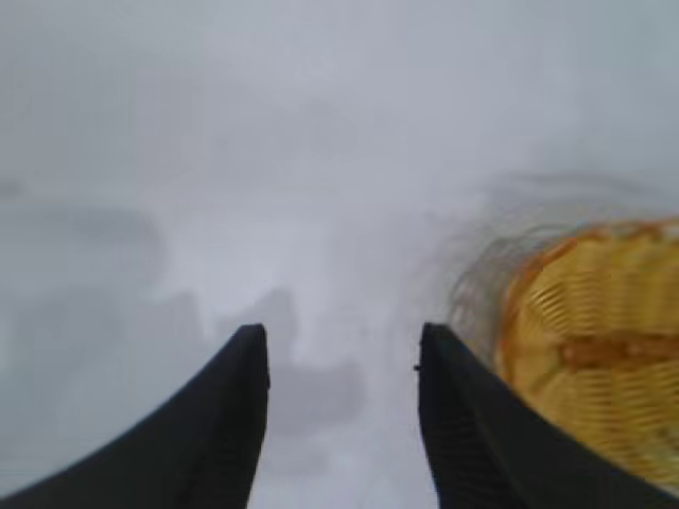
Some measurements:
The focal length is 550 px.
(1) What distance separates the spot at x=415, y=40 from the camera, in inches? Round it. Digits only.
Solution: 11
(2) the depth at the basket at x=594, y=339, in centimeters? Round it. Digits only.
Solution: 27
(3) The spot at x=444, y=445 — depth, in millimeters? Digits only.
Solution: 102
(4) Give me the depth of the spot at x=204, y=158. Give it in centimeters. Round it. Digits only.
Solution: 23
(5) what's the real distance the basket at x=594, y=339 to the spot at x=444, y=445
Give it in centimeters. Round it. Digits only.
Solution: 20
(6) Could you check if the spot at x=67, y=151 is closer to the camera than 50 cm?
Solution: Yes.
